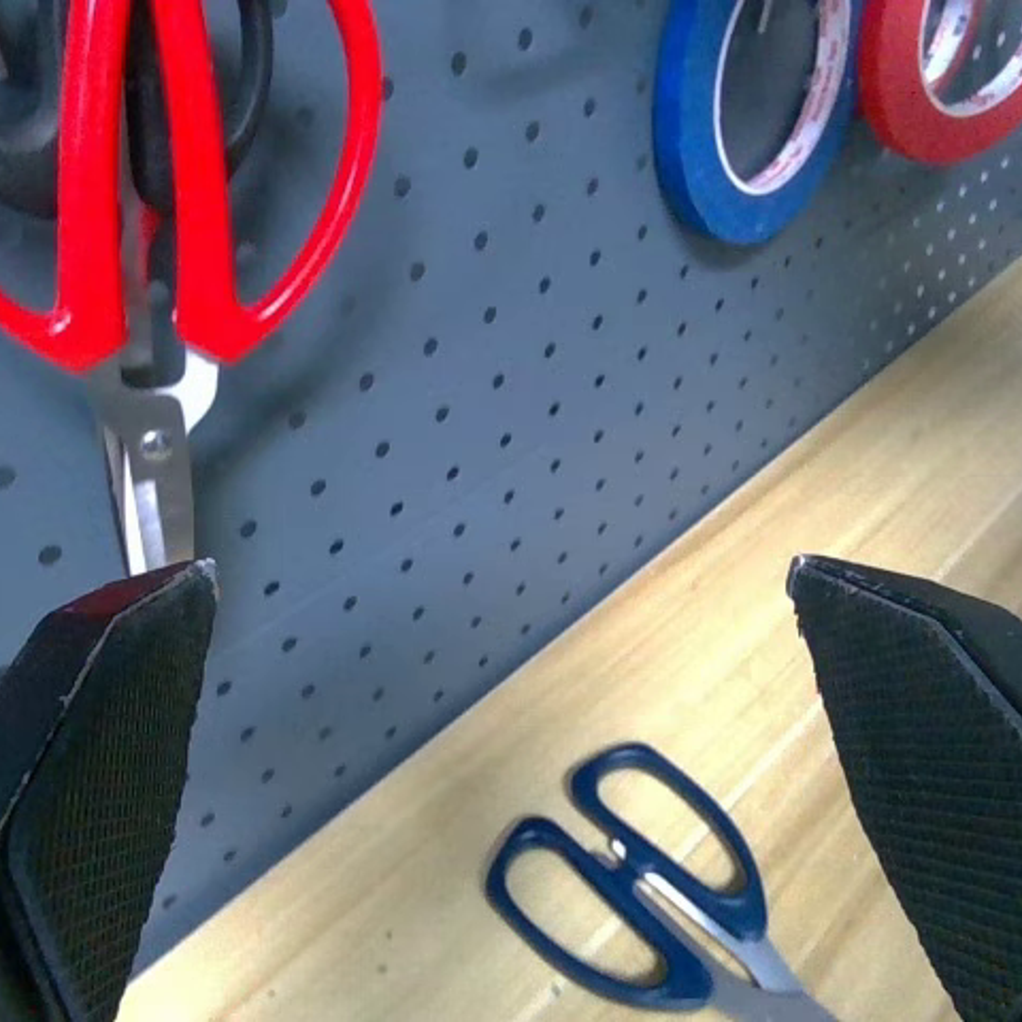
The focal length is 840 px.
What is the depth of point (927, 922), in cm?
7.7
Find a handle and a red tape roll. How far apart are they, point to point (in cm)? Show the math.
Handle: pixel (737, 910), depth ≈ 26.3 cm
Red tape roll: pixel (927, 128), depth ≈ 32.5 cm
Offset across the image ≈ 29.4 cm
Depth offset = 32.5 - 26.3 = 6.2 cm
Distance = √(offset across the image² + depth offset²) = √(29.4² + 6.2²) = 30.0 cm
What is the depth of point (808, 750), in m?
0.312
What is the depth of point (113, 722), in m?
0.074
